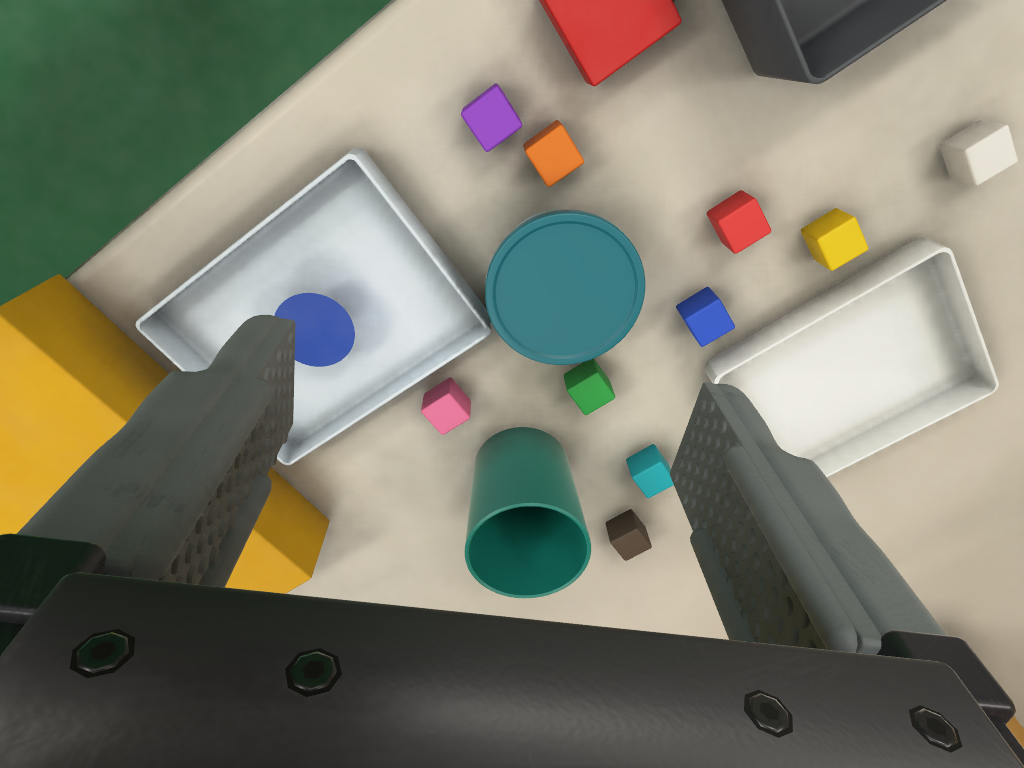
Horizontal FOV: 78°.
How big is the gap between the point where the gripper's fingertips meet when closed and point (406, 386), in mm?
325

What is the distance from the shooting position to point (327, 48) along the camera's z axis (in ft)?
3.581

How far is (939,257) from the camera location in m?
0.451

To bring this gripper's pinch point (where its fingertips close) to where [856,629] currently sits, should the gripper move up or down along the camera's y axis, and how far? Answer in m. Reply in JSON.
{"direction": "down", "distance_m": 0.030}

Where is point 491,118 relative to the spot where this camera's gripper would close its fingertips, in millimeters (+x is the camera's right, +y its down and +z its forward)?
(-9, -165, 232)

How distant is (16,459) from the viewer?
44.1cm

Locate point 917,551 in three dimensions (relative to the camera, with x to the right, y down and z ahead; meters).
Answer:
(0.387, 0.160, 0.608)

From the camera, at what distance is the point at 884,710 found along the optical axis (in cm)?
6.4

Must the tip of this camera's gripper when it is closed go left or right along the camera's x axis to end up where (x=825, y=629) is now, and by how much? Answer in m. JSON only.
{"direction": "right", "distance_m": 0.048}

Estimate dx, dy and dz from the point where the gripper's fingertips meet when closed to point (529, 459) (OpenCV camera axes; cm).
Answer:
(1.7, 5.2, 32.6)

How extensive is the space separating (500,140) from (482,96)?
0.027m

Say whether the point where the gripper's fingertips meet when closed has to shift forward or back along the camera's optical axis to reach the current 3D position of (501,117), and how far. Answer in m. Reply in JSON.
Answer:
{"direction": "forward", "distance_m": 0.232}

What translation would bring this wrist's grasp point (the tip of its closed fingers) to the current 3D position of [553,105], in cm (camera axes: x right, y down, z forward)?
(3.0, -18.3, 25.6)

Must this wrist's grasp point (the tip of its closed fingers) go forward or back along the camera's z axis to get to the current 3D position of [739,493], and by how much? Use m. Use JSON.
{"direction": "back", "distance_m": 0.028}

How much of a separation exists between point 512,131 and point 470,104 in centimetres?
3.0

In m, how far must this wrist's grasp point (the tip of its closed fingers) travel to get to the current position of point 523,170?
0.312

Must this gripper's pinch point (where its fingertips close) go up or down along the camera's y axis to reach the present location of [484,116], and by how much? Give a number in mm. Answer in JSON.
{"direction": "up", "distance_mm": 166}

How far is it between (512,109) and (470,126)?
0.027 m

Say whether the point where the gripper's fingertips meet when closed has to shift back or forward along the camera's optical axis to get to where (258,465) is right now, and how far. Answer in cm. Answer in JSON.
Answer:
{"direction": "back", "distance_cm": 2.8}

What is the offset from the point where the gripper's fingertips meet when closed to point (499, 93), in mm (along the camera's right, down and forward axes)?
(-4, -177, 226)
